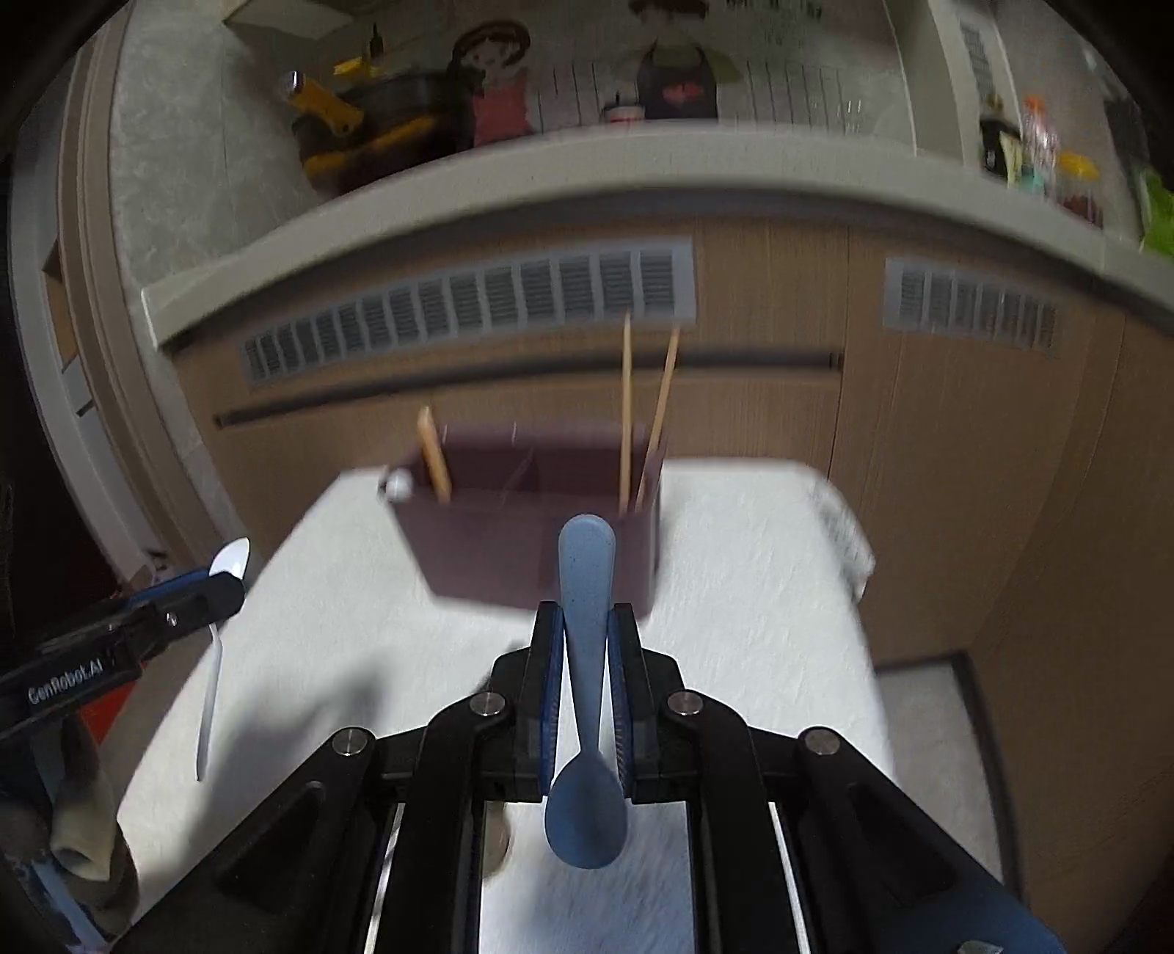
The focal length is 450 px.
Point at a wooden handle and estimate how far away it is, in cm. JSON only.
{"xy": [430, 442], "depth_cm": 33.2}
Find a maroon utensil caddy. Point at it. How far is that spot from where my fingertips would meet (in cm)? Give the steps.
Where the fingertips would meet: at (588, 622), depth ≈ 12.9 cm
Maroon utensil caddy: at (486, 544), depth ≈ 28.2 cm
Forward = object depth - fingertip depth = 28.2 - 12.9 = 15.3 cm
Right of the fingertips ≈ -6.3 cm
Down from the fingertips ≈ -0.7 cm
Straight-line distance = √(forward² + right² + down²) = √(15.3² + (-6.3)² + (-0.7)²) = 16.6 cm
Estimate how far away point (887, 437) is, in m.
0.411
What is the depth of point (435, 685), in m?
0.271
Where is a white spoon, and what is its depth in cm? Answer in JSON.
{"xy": [234, 558], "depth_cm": 14.7}
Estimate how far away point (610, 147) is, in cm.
28.7
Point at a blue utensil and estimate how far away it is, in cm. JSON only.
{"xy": [585, 806], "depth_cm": 9.4}
